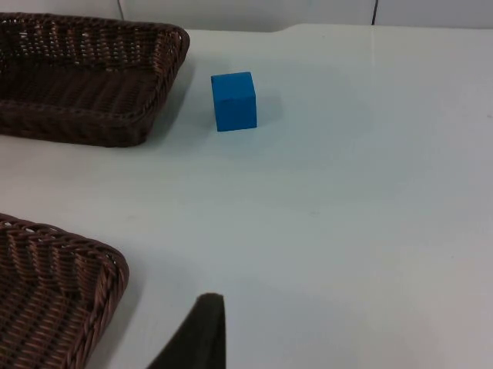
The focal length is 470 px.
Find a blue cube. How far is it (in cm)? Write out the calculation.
Location: (235, 101)
Edges: (231, 73), (238, 129)
Span in the image = sqrt((238 - 231)**2 + (129 - 73)**2) = 56 px
True span ~ 6.8 cm
Depth = focal length * true span / span in the image = 470 * 6.8 / 56 = 57.1 cm
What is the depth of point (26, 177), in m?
0.542
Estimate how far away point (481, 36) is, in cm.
69.2
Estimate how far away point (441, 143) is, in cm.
55.1
